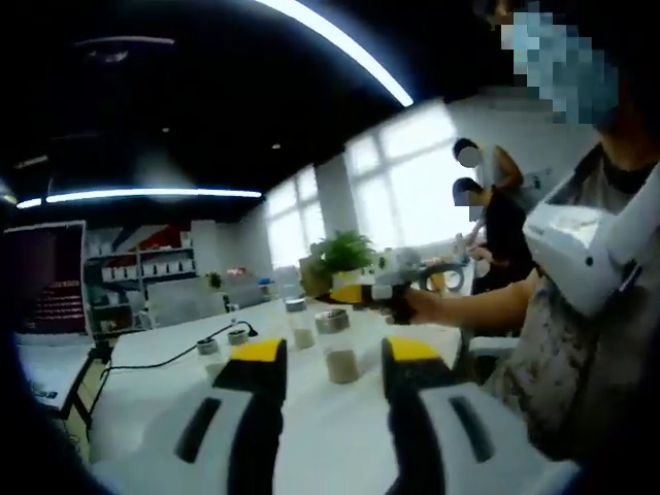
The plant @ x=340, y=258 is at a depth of 1.17 m.
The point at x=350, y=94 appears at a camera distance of 2.28 m.
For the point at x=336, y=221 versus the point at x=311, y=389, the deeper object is the point at x=336, y=221.
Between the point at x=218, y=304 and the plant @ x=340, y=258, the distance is 2.19 m.
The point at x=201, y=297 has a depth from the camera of 1.33 m.
